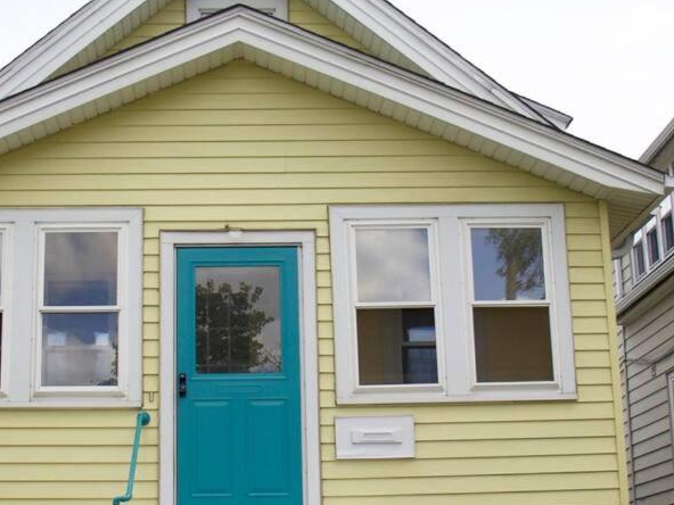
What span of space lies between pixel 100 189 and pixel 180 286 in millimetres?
1051

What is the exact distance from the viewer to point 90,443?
9864mm

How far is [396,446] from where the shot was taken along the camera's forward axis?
394 inches

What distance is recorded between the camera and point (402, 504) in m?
9.90

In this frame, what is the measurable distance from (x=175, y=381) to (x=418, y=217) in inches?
94.3

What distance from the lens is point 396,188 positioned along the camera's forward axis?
10.6 meters

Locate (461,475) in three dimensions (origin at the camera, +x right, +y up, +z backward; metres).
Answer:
(0.97, -1.75, -10.01)

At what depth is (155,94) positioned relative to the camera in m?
10.7

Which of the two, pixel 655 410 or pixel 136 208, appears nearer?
pixel 136 208

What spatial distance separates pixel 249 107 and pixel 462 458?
3383 millimetres

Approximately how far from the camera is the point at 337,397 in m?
10.1

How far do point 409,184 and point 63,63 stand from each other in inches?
142

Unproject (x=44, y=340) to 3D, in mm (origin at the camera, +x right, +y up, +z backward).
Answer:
(-2334, -704, -10152)

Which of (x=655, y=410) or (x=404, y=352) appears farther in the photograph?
(x=655, y=410)

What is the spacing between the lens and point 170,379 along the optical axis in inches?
395

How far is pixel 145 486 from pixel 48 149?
9.46 feet

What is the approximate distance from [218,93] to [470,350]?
3.00 metres

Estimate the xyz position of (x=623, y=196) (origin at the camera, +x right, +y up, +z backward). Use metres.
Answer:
(2.34, 0.46, -10.60)

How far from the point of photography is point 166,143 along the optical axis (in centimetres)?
1058

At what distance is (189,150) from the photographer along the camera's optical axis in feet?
34.7
